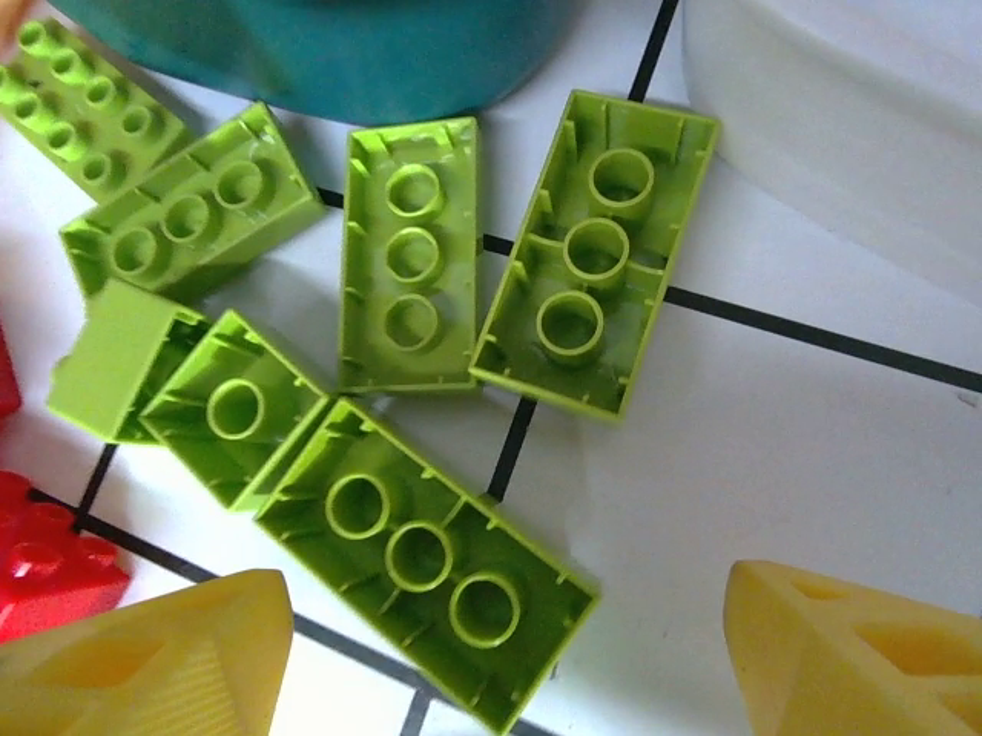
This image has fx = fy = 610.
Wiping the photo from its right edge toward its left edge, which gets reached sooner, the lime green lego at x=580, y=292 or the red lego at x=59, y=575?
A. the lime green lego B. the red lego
A. the lime green lego
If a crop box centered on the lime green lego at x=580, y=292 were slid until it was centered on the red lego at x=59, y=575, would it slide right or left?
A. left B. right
A. left
